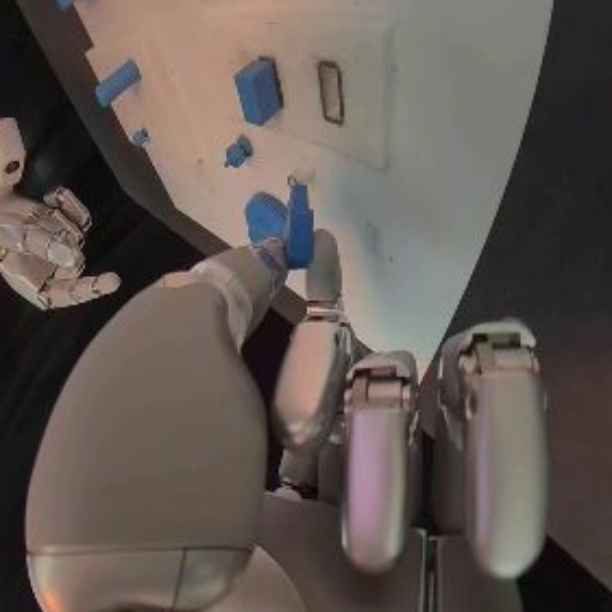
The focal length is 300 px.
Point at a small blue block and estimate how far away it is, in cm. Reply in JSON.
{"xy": [258, 83], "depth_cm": 11.9}
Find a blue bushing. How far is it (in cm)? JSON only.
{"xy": [127, 75], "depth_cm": 18.7}
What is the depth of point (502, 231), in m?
0.103
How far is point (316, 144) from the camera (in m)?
0.139
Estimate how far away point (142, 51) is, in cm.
17.4
